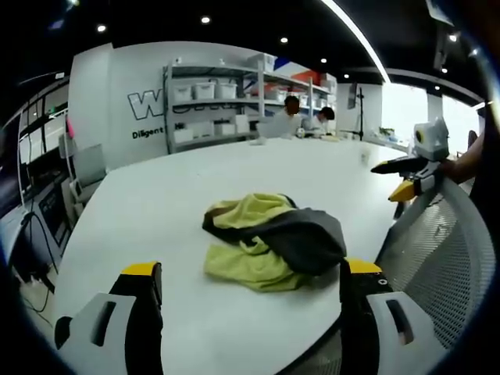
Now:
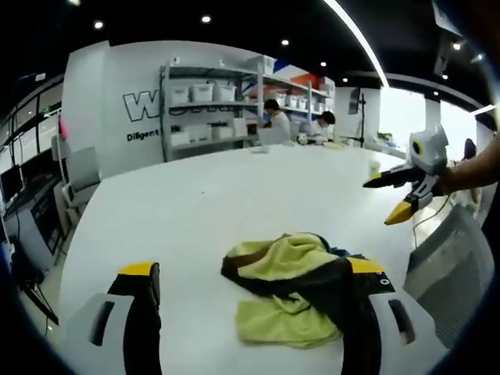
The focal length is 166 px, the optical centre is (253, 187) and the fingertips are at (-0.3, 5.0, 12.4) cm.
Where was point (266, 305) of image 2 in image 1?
[232, 249]
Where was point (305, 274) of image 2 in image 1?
[266, 221]
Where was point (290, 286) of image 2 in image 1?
[253, 232]
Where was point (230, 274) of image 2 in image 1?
[209, 227]
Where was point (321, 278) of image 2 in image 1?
[279, 224]
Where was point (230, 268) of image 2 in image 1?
[209, 222]
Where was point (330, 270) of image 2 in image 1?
[287, 218]
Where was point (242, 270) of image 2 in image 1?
[216, 220]
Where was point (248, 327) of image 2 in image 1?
[212, 264]
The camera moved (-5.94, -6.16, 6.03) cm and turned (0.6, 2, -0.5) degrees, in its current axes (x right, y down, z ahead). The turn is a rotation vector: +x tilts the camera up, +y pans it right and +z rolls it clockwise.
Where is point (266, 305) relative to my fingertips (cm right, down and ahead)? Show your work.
In image 1: (232, 249)
Lens distortion: too large to triangulate
Depth by eye ≈ 18.7 cm
Right of the camera ≈ 1.8 cm
Down from the camera ≈ 16.5 cm
Offset = (right, down, depth) - fingertips = (1.8, 16.5, 18.7) - (-0.3, 5.0, 12.4) = (2.1, 11.5, 6.3) cm
Is that point where the fingertips would close? no
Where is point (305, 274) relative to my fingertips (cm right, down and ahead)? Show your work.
In image 1: (266, 221)
Lens distortion: too large to triangulate
Depth by eye ≈ 19.5 cm
Right of the camera ≈ 7.0 cm
Down from the camera ≈ 11.9 cm
Offset = (right, down, depth) - fingertips = (7.0, 11.9, 19.5) - (-0.3, 5.0, 12.4) = (7.3, 6.9, 7.1) cm
Is that point where the fingertips would close? no
